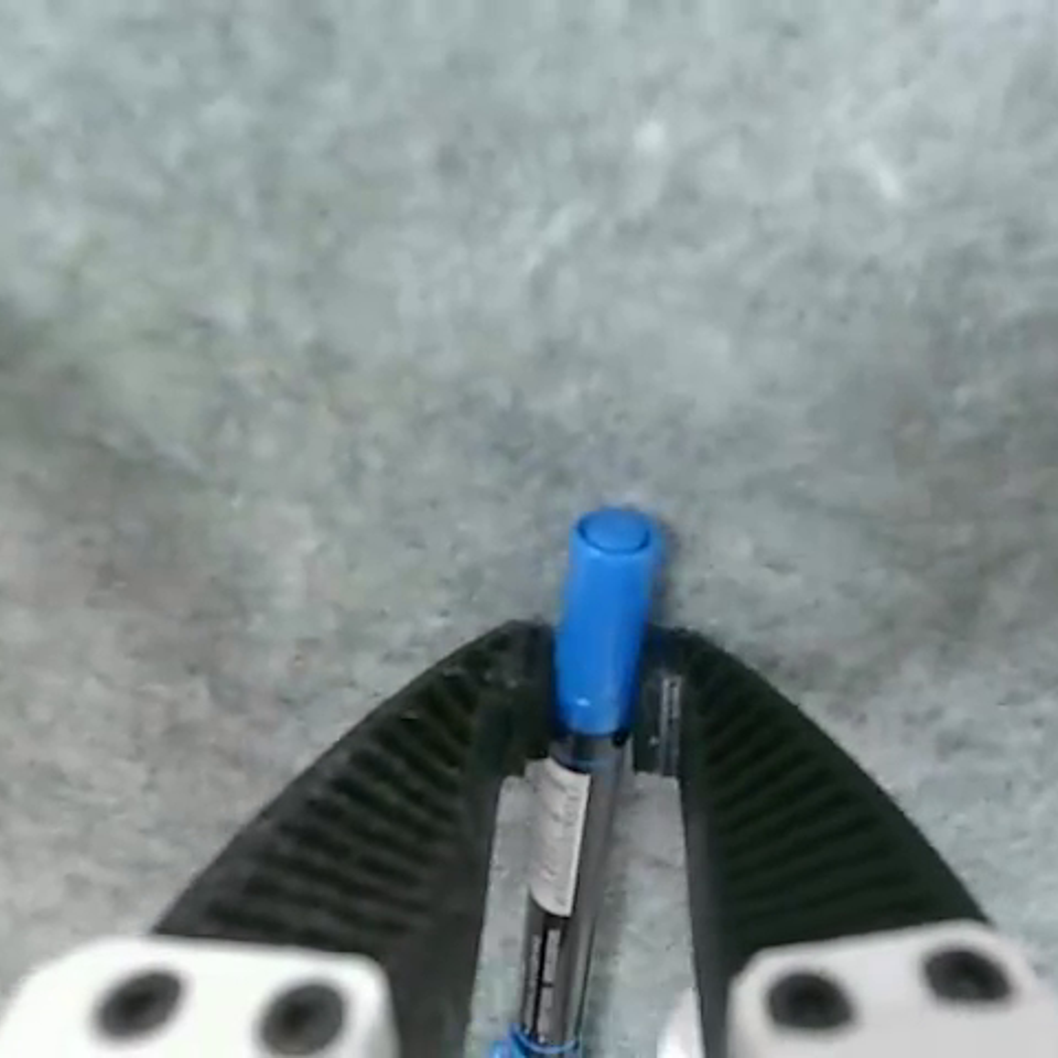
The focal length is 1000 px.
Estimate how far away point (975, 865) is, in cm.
14.7
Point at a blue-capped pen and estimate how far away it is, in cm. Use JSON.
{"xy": [607, 607], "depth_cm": 11.8}
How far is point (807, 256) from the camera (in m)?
0.098
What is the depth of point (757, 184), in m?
0.094
